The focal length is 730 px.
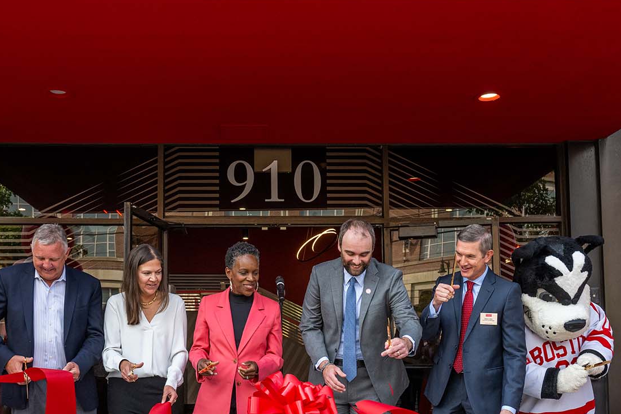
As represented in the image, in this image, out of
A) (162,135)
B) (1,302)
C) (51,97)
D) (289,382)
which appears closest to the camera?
(289,382)

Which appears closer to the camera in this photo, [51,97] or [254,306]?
[254,306]

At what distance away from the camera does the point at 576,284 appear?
410 centimetres

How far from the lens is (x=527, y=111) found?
5.80 m

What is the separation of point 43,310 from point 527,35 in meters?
3.22

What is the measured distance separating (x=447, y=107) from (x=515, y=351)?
90.9 inches

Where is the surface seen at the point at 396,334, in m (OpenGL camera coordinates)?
(0.62, -0.93, -5.28)

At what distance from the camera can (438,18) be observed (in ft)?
13.7

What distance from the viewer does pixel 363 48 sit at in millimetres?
4523

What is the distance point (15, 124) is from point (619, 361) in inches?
212

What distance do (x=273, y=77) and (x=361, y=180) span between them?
188cm

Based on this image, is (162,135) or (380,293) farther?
(162,135)

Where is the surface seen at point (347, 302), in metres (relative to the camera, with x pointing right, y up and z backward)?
(0.21, -0.55, -4.17)

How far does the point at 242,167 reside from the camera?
6.60 metres

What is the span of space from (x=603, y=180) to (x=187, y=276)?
395 cm

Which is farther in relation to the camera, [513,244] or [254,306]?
[513,244]

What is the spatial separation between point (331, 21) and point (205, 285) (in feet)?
12.1

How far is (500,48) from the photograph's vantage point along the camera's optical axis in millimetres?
4587

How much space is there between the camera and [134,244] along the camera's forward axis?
208 inches

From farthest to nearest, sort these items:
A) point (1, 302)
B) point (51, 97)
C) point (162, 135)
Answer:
point (162, 135)
point (51, 97)
point (1, 302)

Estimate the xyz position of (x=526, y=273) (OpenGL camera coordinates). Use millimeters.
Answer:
(1253, -394, -4286)

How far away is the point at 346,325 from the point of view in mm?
4144

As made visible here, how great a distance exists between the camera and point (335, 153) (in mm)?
6670
